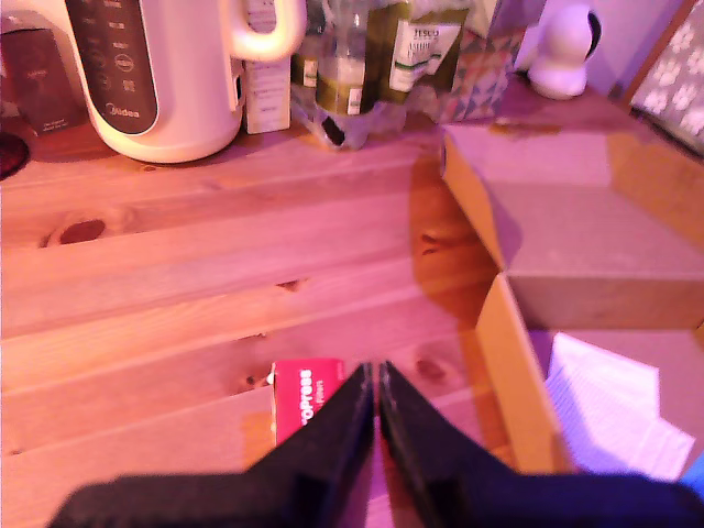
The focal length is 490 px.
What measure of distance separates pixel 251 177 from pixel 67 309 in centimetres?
21.9

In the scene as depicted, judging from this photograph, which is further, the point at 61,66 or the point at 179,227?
the point at 61,66

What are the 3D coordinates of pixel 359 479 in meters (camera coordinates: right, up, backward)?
(0.001, -0.039, -0.093)

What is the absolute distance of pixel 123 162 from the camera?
517 mm

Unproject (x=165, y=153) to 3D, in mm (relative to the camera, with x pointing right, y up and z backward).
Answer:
(-190, 115, -499)

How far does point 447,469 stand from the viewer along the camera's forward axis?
77 mm

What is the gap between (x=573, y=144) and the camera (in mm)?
557

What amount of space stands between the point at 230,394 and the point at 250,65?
1.114 feet

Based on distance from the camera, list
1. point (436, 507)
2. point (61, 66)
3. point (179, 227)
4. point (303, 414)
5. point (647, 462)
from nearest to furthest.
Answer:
1. point (436, 507)
2. point (303, 414)
3. point (647, 462)
4. point (179, 227)
5. point (61, 66)

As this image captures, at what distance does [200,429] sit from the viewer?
1.070 feet

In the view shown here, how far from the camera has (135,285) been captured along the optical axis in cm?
40.5

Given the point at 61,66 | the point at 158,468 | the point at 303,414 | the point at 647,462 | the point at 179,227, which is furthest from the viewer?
the point at 61,66

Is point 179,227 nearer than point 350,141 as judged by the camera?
Yes

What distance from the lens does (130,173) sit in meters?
0.505

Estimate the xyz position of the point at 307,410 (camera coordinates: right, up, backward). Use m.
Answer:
(-0.026, -0.077, -0.268)

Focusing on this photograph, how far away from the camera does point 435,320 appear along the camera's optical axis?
411mm

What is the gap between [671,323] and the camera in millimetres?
422

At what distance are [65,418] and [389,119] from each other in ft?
1.456

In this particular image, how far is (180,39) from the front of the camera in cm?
42.3

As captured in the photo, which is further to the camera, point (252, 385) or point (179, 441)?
point (252, 385)

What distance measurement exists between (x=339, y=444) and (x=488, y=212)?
0.997 feet

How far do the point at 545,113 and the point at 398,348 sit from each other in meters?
0.470

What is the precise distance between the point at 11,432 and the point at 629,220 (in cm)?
52.3
